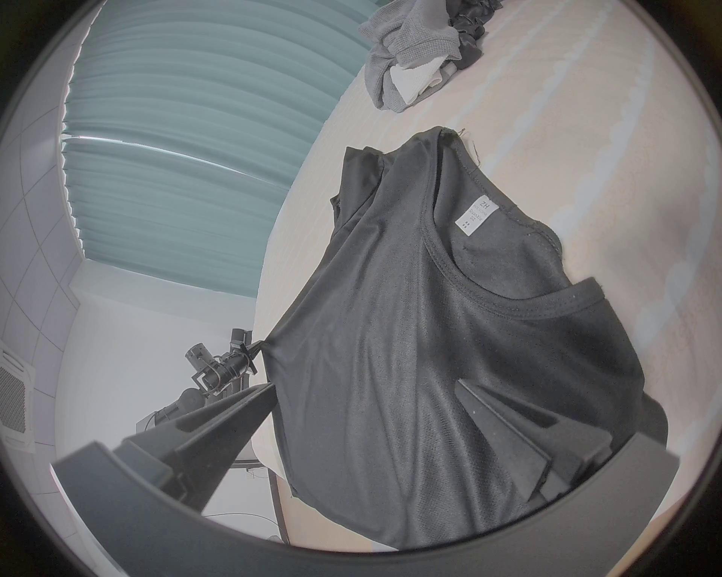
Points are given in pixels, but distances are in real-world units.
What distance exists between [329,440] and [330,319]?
169 mm

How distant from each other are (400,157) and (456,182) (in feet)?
0.28

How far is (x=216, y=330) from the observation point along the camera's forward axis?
77.90 inches

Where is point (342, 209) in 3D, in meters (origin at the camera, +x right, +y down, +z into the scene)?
(-0.027, -0.122, 0.289)

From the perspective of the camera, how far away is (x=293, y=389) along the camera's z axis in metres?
0.33

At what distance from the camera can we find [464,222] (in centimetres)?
13.7

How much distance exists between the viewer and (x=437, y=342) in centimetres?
13.7

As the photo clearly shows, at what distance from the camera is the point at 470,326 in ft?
0.40

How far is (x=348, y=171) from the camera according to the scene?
10.13 inches

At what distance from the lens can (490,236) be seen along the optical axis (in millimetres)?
118

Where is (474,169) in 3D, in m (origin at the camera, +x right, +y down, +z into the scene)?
(0.099, -0.103, 0.138)

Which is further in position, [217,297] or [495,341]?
[217,297]

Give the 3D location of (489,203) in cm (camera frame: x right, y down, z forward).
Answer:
(9.6, -6.4, 12.2)

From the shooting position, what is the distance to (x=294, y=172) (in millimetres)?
1325

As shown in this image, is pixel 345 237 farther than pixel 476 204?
Yes

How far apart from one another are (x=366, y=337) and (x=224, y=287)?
8.518ft

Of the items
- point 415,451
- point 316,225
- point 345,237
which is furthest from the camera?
point 316,225

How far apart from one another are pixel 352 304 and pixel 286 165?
1499mm

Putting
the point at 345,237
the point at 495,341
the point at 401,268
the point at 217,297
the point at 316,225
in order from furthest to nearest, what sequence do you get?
the point at 217,297 → the point at 316,225 → the point at 345,237 → the point at 401,268 → the point at 495,341

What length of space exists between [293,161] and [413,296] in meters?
1.55

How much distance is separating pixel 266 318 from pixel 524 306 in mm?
805

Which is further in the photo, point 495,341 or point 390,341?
point 390,341

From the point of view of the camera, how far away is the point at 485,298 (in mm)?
115
